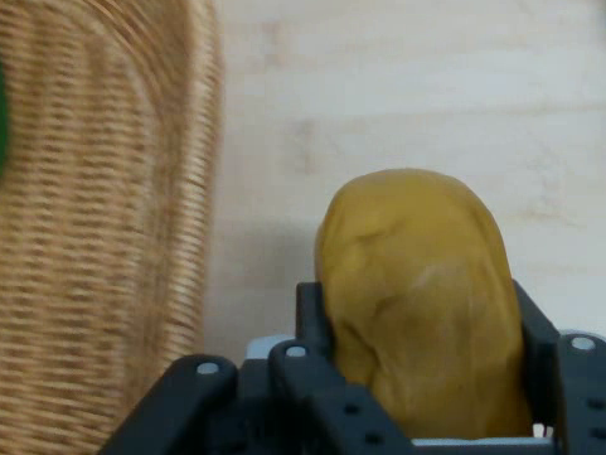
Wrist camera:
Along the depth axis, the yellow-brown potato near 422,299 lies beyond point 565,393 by 4.1 centimetres.
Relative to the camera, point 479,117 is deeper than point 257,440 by 16.5 centimetres.
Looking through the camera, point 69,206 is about 30.9 centimetres away.
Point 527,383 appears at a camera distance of 16.5 centimetres.
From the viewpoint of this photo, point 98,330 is 29.2 centimetres away.
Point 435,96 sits 31.5 centimetres from the camera.
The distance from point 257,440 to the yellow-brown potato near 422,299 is 4.8 centimetres.
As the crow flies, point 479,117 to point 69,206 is 16.9 centimetres.
